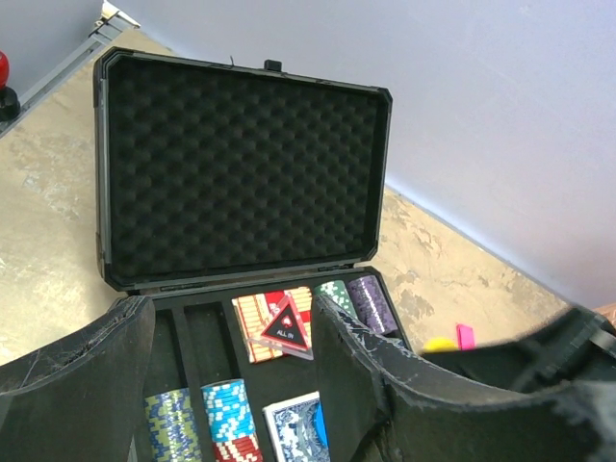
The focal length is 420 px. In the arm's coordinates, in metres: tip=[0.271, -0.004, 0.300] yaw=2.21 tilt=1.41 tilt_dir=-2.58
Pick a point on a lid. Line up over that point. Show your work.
Lid: at (242, 151)
Spot straight below the gripper: (113, 419)
Gap right in the picture ≈ 0.071 m
Gap up in the picture ≈ 0.248 m
Picture right, in the arm's axes = (cos(yaw), sin(yaw)) = (cos(2.21), sin(2.21)) = (-0.597, 0.803)
Picture up, in the arm's axes = (-sin(yaw), cos(yaw)) = (-0.803, -0.597)
Move = gap right × picture right + gap up × picture up = 0.071 × (-0.597, 0.803) + 0.248 × (-0.803, -0.597) = (-0.242, -0.091) m
New position = tip + move = (0.271, -0.004) + (-0.242, -0.091) = (0.029, -0.095) m
Length of the move = √((-0.242)² + (-0.091)²) = 0.259 m
Lined up to begin with (within 0.02 m)? 0.259 ≥ 0.02, so no
